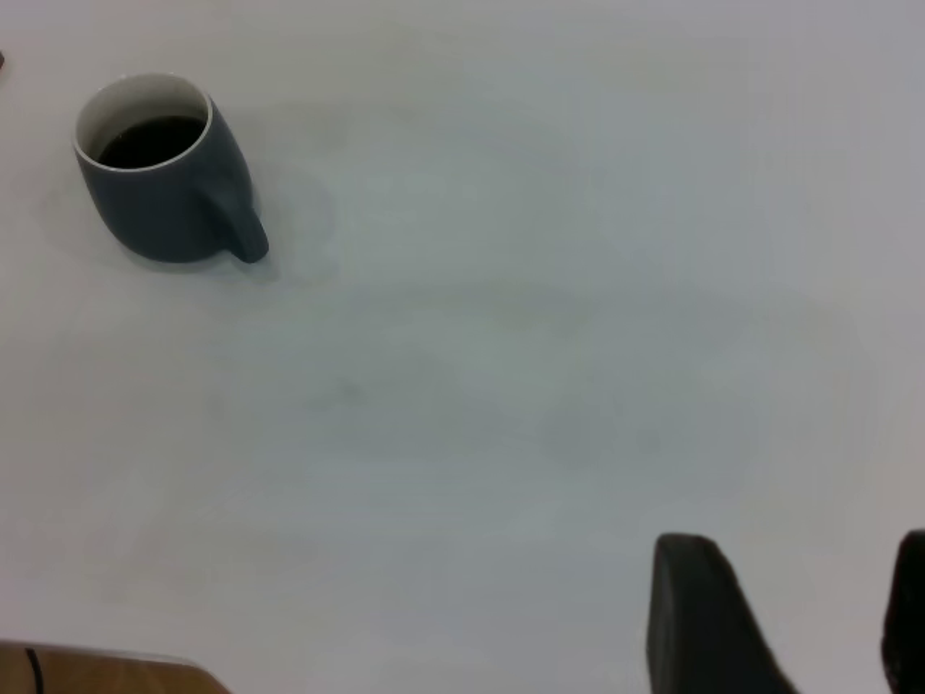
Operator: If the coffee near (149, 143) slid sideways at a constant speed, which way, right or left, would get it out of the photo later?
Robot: right
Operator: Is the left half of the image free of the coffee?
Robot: no
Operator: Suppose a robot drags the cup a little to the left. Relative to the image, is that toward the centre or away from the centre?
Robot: away from the centre
